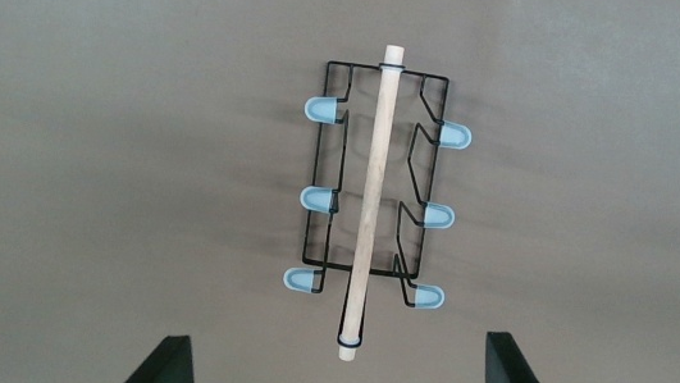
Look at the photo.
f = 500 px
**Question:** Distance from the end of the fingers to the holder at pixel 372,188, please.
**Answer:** Close to 9.4 in.

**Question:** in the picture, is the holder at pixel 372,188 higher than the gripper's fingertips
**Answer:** Yes.

